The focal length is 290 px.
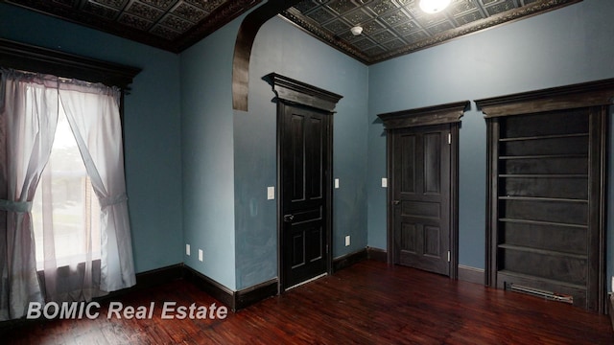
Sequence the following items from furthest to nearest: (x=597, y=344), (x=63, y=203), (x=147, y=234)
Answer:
(x=147, y=234) → (x=63, y=203) → (x=597, y=344)

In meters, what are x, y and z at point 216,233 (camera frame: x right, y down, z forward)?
(-0.99, 0.67, 3.21)

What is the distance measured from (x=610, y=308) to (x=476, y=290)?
1106mm

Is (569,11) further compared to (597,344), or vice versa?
(569,11)

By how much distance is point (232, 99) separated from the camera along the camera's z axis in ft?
9.70

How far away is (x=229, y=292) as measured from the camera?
297 centimetres

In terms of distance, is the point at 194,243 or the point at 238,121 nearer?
the point at 238,121

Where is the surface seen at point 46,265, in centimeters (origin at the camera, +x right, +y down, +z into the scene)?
(-247, 89, 278)

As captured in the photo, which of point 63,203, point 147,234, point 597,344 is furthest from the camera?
point 147,234

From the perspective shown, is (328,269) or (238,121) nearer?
(238,121)

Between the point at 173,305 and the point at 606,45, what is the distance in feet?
16.7

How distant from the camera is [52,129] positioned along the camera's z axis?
2773mm

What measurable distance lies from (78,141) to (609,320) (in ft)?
17.7

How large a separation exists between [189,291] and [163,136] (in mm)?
1874

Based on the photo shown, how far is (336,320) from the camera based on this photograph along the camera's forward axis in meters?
2.74

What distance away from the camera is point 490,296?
128 inches

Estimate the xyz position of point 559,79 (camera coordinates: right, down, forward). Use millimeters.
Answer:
(2715, -1004, 3150)

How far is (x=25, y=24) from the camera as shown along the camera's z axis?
2.69m

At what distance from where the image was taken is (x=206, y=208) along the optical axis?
11.0ft

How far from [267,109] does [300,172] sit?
0.86m

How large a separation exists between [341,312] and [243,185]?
1602 millimetres

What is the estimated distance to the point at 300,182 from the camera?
3.58 metres

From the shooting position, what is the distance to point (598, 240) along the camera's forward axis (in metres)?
2.96
